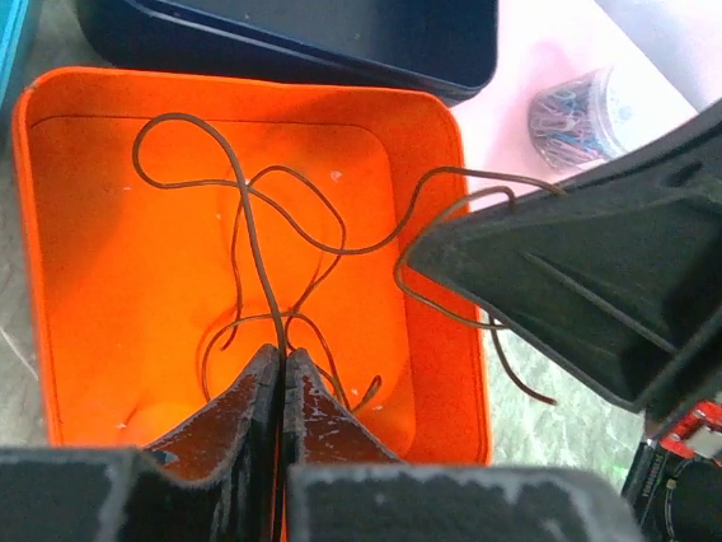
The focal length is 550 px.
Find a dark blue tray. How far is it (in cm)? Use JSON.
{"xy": [341, 32], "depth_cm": 28.7}
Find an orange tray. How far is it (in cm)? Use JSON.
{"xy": [127, 242], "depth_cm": 23.3}
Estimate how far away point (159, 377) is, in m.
0.239
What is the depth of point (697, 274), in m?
0.134
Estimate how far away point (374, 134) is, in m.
0.293
